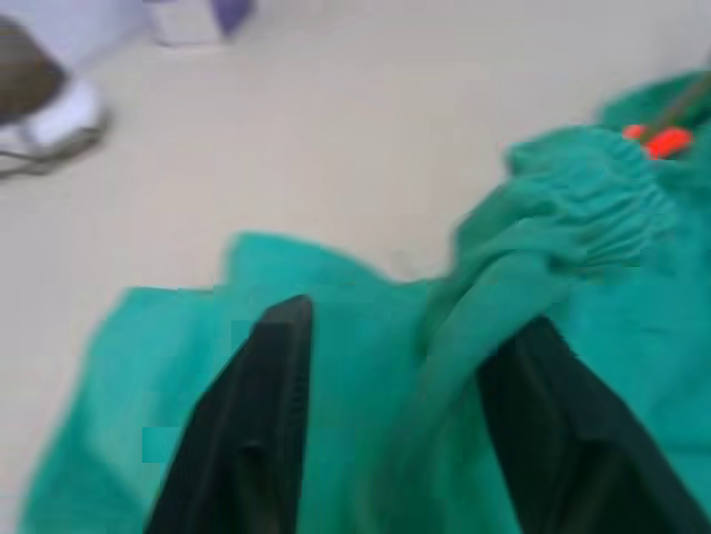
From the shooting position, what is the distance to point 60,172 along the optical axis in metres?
0.388

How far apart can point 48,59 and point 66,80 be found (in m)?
0.020

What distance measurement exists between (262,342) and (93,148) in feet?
1.374

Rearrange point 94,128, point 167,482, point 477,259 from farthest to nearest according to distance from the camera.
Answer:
1. point 94,128
2. point 477,259
3. point 167,482

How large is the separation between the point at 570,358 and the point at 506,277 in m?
0.017

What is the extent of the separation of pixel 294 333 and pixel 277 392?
0.014 metres

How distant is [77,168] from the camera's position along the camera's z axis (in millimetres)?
389

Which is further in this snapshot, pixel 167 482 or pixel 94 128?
pixel 94 128

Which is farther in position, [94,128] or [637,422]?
[94,128]

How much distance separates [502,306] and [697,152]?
19.8cm

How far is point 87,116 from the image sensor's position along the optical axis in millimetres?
406

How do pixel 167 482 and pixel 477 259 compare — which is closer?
pixel 167 482

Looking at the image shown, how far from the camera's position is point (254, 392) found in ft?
0.221

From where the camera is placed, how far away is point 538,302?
0.074 m

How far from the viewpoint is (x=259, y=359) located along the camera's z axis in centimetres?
7.3

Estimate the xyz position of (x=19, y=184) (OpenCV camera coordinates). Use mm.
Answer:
(-298, -76, 385)

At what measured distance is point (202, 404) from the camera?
0.068 metres

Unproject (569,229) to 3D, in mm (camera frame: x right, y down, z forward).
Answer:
(48, -9, 98)

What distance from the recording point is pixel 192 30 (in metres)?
0.501

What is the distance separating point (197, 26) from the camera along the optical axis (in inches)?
19.55

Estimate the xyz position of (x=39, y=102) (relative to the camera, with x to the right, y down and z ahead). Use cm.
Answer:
(-28.4, -15.0, 39.0)

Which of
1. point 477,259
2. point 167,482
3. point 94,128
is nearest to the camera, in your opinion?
point 167,482
